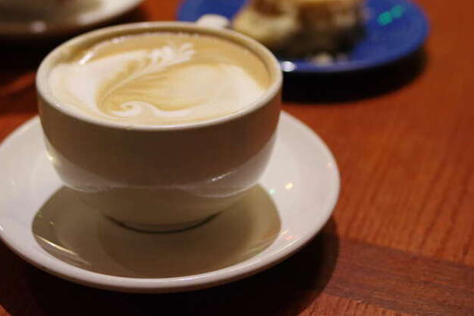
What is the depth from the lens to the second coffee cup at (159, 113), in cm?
35.6
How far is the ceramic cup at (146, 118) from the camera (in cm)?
35.6
